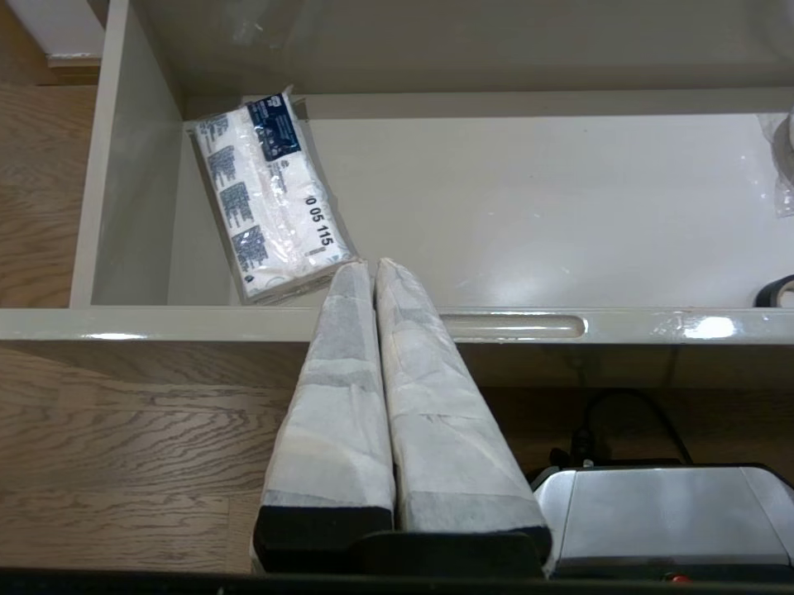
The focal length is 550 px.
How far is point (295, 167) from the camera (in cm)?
51.3
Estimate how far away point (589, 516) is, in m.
0.59
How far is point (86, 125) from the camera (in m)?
1.04
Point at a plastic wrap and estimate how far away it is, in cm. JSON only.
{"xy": [291, 249], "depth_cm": 48.8}
